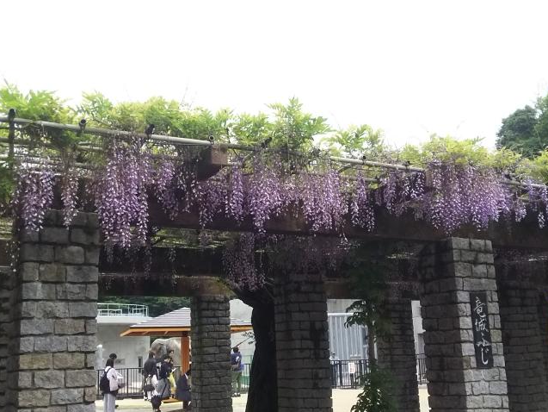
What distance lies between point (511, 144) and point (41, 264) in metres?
4.33

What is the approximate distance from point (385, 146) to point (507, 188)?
140 cm

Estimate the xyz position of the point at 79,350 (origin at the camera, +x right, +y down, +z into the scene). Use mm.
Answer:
(-1359, 1008, 4607)

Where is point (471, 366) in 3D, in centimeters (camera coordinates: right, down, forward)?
(174, 142, 599)

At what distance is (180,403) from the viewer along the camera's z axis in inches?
795

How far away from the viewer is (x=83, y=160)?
4.78 meters

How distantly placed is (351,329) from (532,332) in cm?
1939

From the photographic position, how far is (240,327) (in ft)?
68.2

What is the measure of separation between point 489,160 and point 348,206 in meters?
1.28

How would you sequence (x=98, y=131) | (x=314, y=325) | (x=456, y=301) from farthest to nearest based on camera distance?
(x=314, y=325)
(x=456, y=301)
(x=98, y=131)

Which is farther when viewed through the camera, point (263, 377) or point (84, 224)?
point (263, 377)

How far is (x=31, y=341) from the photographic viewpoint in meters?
4.47

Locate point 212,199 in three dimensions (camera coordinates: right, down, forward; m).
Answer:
(-0.48, -0.05, 5.17)

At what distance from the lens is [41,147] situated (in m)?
4.50

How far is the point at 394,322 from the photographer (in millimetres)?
11468

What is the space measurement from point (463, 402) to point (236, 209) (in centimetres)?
265

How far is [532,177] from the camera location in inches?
243

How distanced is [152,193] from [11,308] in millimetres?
1343

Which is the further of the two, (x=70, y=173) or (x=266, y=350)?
(x=266, y=350)

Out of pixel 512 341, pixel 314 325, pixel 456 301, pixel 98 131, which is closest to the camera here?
pixel 98 131

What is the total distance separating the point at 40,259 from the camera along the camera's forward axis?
4.62m

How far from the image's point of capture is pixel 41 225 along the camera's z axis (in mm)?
4610

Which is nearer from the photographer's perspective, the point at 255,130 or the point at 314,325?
the point at 255,130
